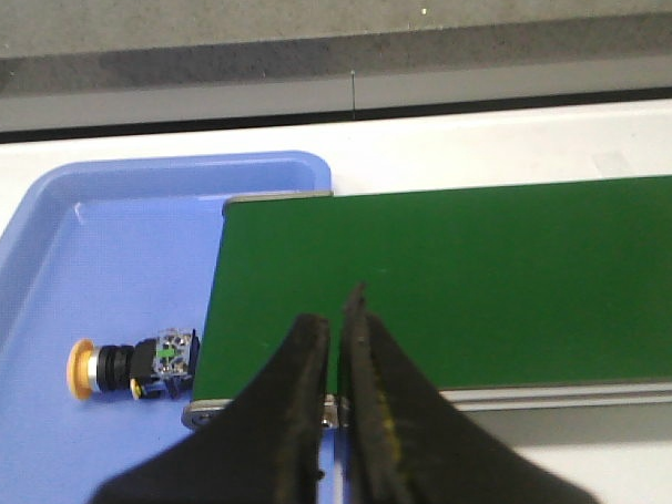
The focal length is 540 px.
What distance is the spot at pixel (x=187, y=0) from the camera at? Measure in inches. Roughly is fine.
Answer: 22 inches, roughly.
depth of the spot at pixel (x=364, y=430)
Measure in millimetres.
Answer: Approximately 79 millimetres.
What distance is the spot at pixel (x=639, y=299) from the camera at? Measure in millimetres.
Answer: The depth is 310 millimetres.
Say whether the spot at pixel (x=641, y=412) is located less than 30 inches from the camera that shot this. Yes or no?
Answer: yes
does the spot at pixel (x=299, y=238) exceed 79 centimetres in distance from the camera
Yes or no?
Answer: no
